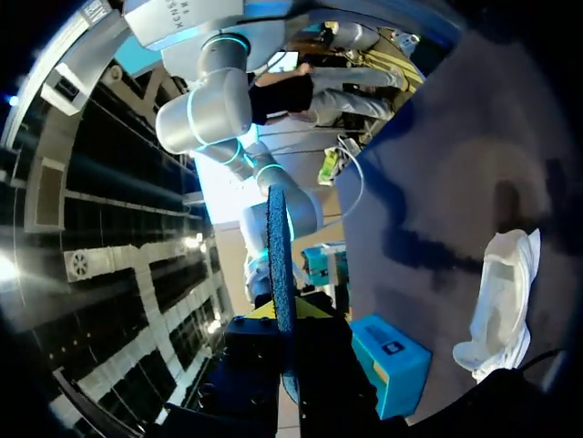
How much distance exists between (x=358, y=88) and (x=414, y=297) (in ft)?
6.23

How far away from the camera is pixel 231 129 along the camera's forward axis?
0.966ft

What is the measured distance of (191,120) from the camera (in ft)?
0.88

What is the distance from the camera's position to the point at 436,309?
1.072ft

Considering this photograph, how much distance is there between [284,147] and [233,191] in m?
0.72

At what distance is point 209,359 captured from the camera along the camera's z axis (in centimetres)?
594.3

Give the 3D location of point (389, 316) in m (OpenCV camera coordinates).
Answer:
(0.351, 0.327, 0.559)

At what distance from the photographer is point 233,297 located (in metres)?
2.37

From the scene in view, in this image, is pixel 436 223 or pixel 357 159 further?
pixel 357 159

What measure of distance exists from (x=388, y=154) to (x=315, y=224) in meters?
0.31

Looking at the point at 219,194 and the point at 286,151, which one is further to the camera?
the point at 286,151

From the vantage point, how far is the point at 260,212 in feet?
1.30

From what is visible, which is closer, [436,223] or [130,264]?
[436,223]

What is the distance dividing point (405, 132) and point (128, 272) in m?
5.48

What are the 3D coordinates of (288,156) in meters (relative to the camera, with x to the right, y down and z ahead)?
(-0.019, -0.751, 2.085)

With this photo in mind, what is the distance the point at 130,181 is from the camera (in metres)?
3.80

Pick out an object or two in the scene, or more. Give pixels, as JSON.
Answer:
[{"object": "insole", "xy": [281, 256]}]

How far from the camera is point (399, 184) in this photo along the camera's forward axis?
46.6 centimetres
